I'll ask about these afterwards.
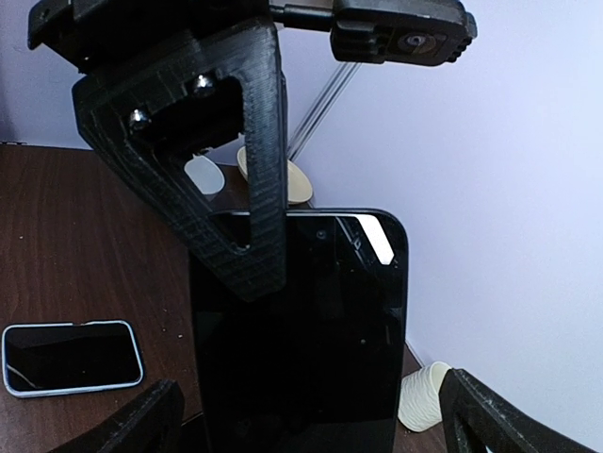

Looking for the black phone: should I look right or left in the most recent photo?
left
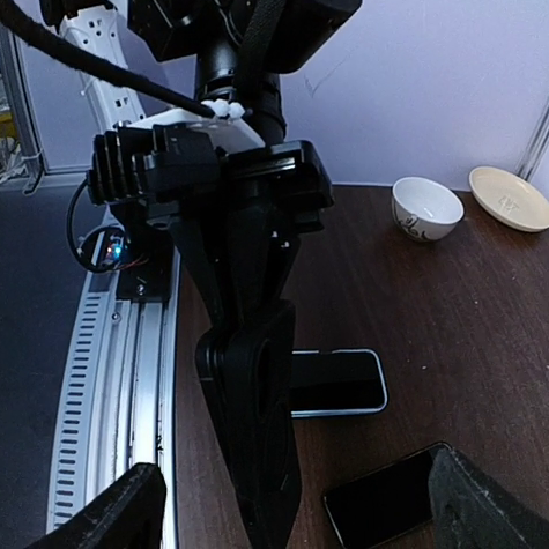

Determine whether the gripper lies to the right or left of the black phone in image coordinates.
left
